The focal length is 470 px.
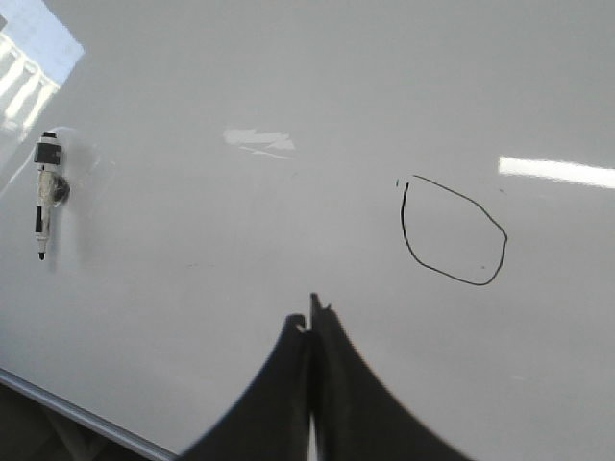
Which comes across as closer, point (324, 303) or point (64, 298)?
point (324, 303)

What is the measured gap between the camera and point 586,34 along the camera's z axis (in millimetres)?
320

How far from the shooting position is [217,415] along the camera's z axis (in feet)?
1.507

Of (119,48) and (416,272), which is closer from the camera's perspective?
(416,272)

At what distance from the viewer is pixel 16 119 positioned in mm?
559

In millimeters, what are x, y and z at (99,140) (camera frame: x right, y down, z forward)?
(-218, -84, 508)

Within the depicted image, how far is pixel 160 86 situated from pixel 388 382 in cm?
34.8

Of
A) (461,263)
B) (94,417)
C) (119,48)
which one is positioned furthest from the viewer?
(94,417)

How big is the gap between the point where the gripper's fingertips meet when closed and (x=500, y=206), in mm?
270

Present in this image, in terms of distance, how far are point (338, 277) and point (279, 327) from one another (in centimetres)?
7.6

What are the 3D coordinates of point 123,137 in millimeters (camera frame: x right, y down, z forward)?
(-188, -85, 494)

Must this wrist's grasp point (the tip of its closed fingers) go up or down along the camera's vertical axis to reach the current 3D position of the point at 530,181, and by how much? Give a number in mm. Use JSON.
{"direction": "up", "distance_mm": 59}

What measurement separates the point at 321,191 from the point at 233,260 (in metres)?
0.110

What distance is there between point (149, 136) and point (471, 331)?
350 mm

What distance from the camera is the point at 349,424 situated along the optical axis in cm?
6.9

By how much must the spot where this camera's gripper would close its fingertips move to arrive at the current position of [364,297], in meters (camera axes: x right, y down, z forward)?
(0.047, 0.032, 0.274)

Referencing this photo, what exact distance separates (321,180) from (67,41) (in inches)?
13.26

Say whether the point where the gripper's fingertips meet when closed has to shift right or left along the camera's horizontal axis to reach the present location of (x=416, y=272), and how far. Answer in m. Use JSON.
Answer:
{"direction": "right", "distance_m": 0.085}

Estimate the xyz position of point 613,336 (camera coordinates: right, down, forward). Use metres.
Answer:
(0.205, 0.078, 0.316)

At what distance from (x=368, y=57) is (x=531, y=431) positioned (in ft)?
1.004

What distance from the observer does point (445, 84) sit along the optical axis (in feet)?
1.179

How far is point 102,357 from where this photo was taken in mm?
523

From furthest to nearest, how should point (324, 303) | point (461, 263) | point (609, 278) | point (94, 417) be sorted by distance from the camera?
point (94, 417)
point (324, 303)
point (461, 263)
point (609, 278)

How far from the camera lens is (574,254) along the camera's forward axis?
1.066 feet

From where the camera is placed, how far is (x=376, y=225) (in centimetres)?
38.5

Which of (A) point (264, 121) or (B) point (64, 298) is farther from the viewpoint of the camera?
(B) point (64, 298)

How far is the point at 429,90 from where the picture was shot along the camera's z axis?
364mm
